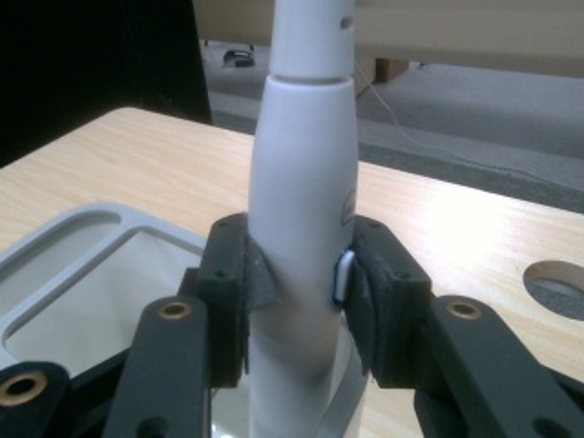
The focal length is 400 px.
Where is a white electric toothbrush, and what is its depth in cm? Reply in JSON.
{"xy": [305, 143], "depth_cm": 8.0}
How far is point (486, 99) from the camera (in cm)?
167.0
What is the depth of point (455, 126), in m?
1.53
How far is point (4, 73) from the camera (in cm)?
83.4
